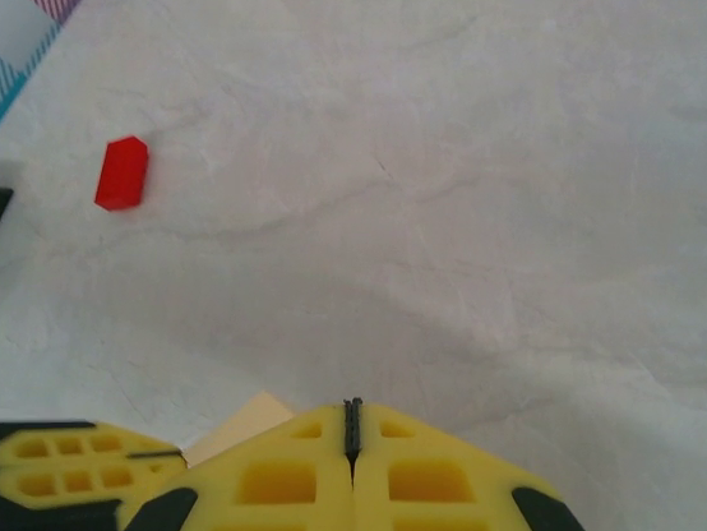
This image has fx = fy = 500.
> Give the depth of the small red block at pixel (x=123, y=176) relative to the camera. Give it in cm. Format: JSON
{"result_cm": 43.3}
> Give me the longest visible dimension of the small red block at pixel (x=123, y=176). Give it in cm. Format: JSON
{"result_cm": 6.7}
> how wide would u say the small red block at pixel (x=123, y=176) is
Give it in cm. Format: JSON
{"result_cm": 3.6}
